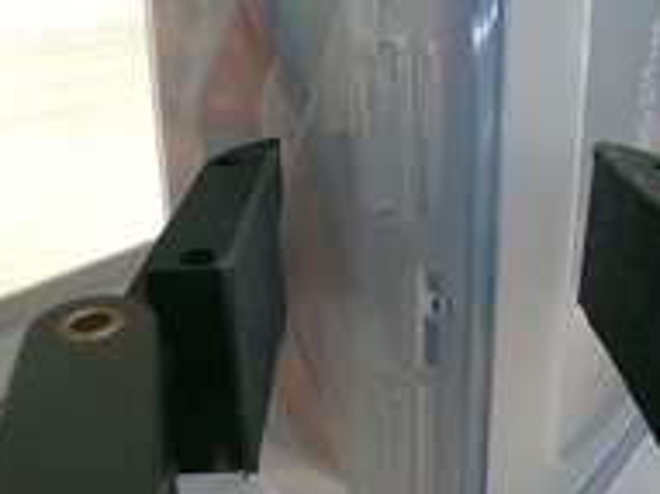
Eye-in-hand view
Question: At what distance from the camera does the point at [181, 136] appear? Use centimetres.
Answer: ~16.2 centimetres

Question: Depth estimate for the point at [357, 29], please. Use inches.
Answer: ~4.3 inches

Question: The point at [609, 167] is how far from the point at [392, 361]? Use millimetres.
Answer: ~47 millimetres

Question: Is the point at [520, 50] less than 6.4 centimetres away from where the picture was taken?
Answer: No

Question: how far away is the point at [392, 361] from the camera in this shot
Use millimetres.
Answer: ~126 millimetres

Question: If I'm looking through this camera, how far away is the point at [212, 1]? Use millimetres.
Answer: ~141 millimetres

